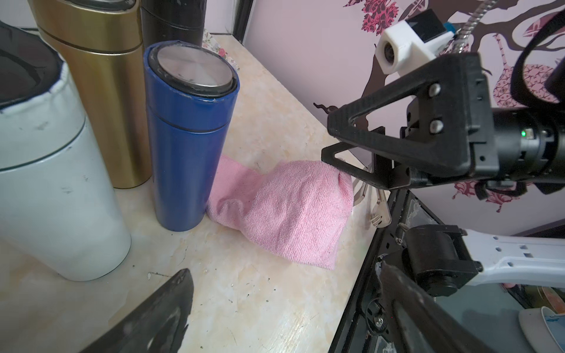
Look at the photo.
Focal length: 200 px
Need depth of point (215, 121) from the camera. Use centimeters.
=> 14.5 cm
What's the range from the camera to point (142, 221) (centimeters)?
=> 26.6 cm
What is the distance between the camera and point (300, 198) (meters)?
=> 0.243 m
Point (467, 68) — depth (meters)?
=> 0.115 m
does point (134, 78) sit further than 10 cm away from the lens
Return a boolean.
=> true
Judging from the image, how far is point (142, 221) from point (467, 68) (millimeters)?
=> 356 mm
